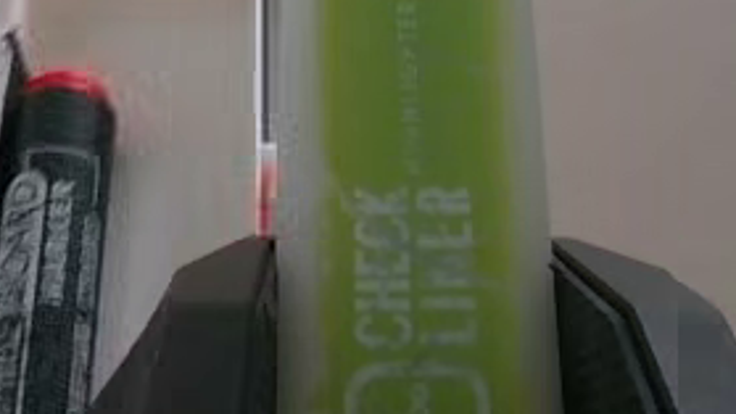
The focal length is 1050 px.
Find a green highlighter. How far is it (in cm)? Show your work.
Pixel: (412, 330)
Endpoints: (280, 334), (555, 334)
Size in pixels = 555 − 280 = 275 px
Physical size ≈ 2.2 cm
Distance from the camera = focal length × physical size / size in pixels = 1050 × 2.2 / 275 = 8.4 cm
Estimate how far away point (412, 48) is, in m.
0.094
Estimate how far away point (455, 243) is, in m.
0.087
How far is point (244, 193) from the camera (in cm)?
18.9
